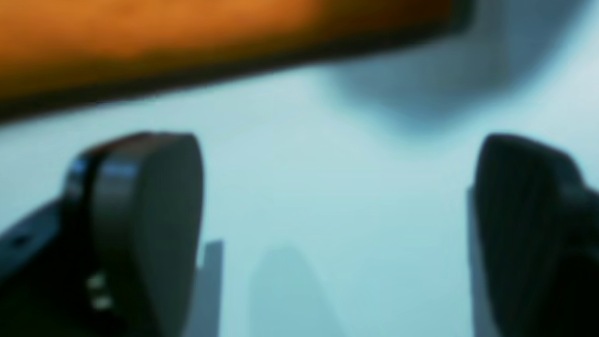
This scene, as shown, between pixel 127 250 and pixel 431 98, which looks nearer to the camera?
pixel 127 250

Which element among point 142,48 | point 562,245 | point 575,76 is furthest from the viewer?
point 142,48

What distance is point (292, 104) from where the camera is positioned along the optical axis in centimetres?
15.7

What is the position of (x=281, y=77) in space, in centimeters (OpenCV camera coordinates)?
(-0.5, -2.8, 16.0)

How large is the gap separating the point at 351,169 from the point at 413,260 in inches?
1.23

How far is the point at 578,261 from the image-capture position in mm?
68

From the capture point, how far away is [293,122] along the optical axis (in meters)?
0.155

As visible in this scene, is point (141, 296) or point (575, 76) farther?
point (575, 76)

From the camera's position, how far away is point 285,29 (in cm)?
15.8

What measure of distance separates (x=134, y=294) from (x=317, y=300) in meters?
0.069

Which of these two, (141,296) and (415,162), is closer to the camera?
(141,296)

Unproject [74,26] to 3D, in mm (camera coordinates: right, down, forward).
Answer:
(-79, -50, 187)

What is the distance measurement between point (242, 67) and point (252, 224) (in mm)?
51

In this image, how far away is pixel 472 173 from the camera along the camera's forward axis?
0.132 m

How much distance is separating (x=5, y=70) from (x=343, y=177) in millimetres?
135

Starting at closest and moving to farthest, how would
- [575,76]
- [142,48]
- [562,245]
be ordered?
[562,245] → [575,76] → [142,48]

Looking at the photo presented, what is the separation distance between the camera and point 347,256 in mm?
140

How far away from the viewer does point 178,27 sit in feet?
0.563

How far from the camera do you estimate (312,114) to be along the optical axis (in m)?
0.153

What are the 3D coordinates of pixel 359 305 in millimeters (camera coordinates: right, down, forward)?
(17, 38, 136)

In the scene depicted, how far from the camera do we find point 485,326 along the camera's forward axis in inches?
4.83

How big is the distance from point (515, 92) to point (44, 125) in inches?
6.37
